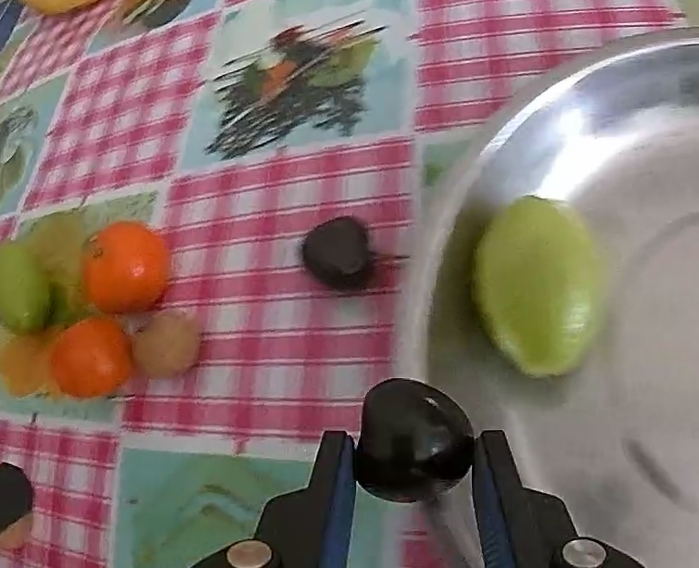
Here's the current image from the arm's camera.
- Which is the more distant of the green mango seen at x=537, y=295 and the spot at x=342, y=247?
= spot at x=342, y=247
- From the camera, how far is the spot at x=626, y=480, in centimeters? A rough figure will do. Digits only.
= 15
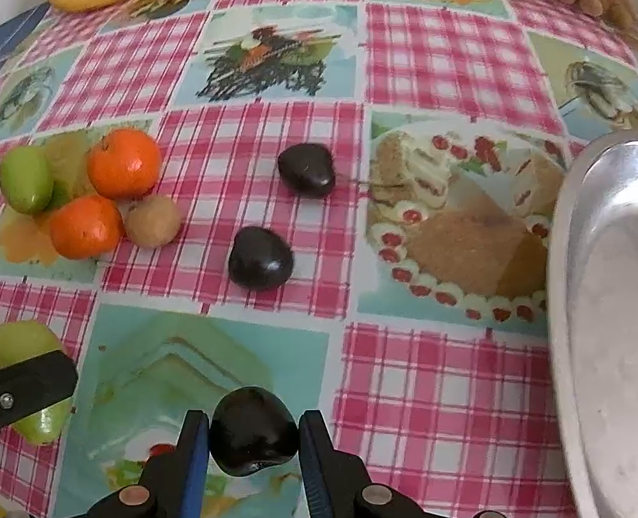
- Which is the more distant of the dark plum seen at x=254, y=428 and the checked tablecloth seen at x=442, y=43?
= checked tablecloth
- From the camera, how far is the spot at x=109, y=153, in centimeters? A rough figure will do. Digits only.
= 17
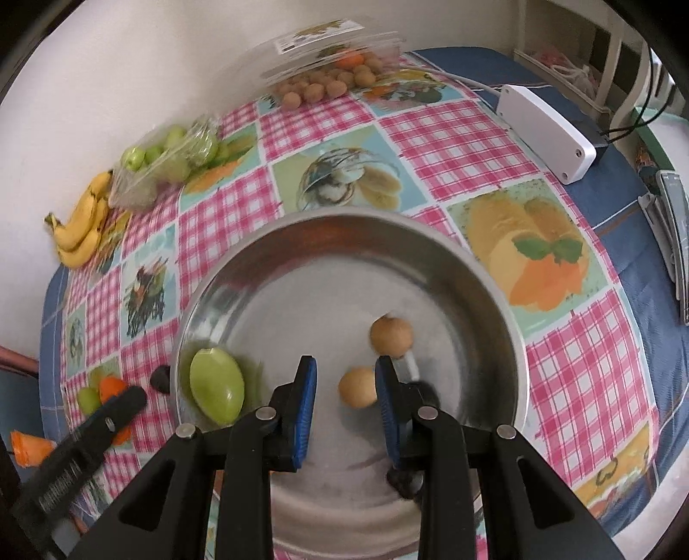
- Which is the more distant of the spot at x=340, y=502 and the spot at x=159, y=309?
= spot at x=159, y=309
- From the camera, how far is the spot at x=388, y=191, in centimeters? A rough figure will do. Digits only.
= 20
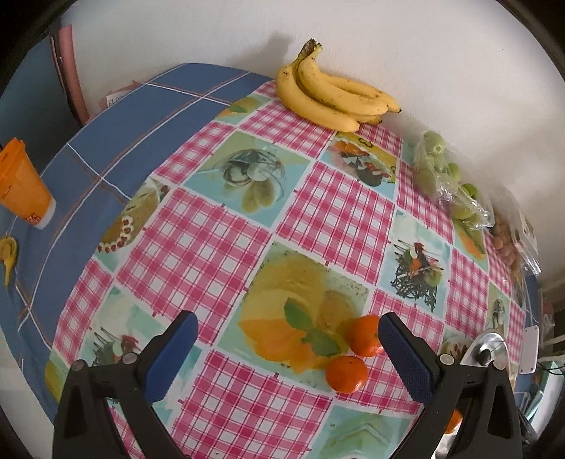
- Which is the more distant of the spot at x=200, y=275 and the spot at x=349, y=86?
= spot at x=349, y=86
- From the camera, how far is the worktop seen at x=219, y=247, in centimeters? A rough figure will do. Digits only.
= 20
